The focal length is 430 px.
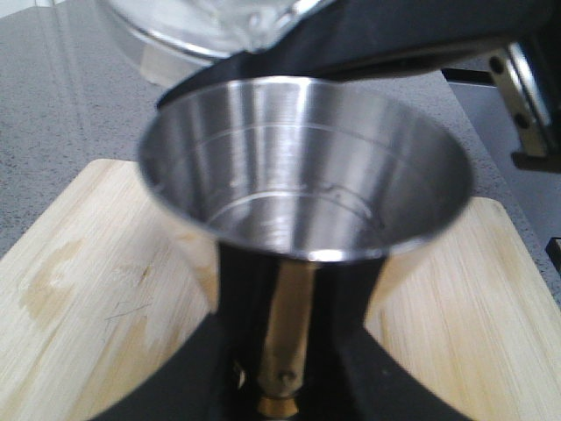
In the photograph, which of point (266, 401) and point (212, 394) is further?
point (266, 401)

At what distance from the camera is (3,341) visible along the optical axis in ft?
0.586

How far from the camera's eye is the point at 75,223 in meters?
0.243

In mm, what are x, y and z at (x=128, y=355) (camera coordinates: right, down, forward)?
(-62, 66, 177)

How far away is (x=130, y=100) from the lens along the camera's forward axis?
42.6cm

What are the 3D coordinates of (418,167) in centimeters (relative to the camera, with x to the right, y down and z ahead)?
(2.4, -0.4, 7.6)

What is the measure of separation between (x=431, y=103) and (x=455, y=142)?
17.00 inches

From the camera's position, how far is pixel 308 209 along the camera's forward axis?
0.091 metres

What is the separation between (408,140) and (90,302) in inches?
6.82

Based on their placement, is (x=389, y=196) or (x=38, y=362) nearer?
(x=389, y=196)

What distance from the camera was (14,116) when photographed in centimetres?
38.3

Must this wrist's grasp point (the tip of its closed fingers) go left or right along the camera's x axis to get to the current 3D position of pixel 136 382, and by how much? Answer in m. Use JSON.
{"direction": "left", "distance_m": 0.055}

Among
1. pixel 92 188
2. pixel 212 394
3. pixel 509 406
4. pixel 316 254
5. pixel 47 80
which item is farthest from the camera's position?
pixel 47 80

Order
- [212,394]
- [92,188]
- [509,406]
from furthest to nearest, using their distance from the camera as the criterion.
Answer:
[92,188] > [509,406] > [212,394]

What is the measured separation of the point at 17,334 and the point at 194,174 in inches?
6.10

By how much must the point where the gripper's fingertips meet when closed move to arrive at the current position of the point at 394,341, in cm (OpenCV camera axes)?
(5.0, 3.2, 7.4)

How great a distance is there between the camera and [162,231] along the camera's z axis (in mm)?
242

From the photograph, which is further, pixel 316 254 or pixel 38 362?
pixel 38 362

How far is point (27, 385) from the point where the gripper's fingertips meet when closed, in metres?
0.113

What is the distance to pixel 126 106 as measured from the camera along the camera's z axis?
415mm

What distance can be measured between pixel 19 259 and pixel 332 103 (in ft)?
0.662

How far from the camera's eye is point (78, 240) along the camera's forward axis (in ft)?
0.759

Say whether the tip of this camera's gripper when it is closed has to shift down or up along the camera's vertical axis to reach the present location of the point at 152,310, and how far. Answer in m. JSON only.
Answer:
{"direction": "down", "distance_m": 0.020}

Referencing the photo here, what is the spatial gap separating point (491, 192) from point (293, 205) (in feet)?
0.946

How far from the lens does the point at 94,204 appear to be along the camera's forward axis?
258 mm

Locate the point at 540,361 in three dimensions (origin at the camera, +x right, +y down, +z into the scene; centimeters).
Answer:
(11.1, 7.2, 18.7)
